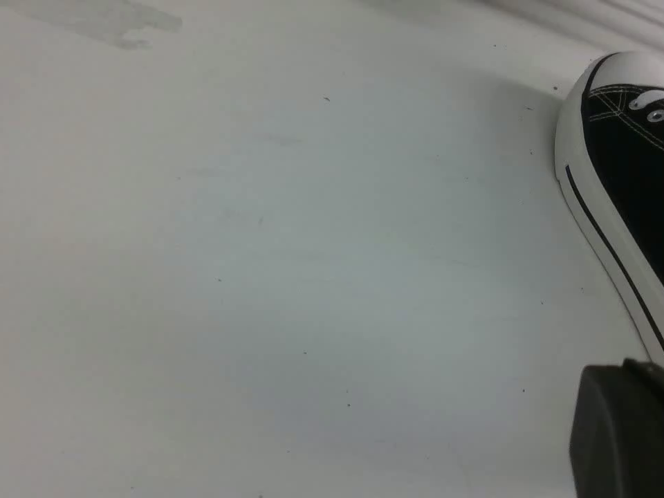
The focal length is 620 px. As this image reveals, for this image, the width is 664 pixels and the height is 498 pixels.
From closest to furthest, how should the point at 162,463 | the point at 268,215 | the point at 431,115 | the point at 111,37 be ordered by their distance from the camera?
the point at 162,463 → the point at 268,215 → the point at 111,37 → the point at 431,115

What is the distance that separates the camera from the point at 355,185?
0.984 ft

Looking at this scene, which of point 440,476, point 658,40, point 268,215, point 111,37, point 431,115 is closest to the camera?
point 440,476

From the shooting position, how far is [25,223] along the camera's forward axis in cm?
23.4

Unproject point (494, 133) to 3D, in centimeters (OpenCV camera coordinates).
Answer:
(9.7, -6.9, 36.8)

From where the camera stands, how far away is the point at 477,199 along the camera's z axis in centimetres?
32.0

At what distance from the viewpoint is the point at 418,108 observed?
361 millimetres

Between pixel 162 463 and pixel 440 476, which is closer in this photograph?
pixel 162 463

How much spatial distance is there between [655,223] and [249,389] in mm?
200

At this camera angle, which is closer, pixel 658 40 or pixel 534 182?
pixel 534 182

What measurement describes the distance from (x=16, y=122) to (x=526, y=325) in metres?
0.230

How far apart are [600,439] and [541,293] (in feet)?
0.649

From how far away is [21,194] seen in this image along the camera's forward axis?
24.3 cm

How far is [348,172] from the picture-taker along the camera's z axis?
305 millimetres

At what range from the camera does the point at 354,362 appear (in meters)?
0.232

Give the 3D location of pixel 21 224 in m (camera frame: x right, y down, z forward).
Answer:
(-0.111, -0.009, 0.234)

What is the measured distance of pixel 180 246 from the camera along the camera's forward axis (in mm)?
246

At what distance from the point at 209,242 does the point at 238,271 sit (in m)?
0.018

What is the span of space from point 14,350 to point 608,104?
0.989ft

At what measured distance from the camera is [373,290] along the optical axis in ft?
0.846

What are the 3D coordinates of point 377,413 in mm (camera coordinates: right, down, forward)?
(16, 58, 220)

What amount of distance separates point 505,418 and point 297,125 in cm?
17.4

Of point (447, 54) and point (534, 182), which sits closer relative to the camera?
point (534, 182)
